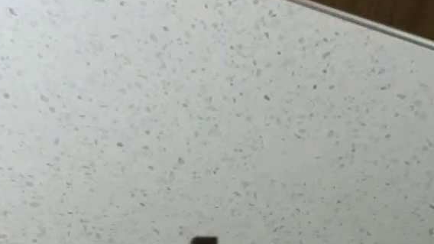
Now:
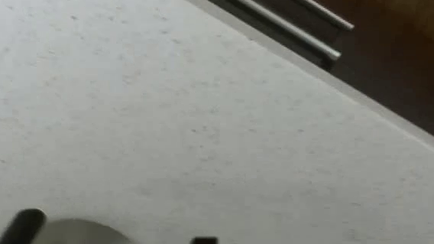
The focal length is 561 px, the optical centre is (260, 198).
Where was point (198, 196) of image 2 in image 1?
out of view
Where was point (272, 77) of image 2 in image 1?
out of view
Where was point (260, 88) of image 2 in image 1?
out of view
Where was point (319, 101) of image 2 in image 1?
out of view
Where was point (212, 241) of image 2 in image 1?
on the gripper
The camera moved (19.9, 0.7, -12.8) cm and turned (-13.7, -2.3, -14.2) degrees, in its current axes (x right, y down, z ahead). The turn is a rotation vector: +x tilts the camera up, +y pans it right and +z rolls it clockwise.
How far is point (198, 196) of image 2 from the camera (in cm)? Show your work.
Match in image 1: out of view, so can't triangulate
Depth by eye ≈ 53.3 cm
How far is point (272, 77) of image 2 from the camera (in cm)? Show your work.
Match in image 1: out of view, so can't triangulate
Depth by eye ≈ 47.0 cm
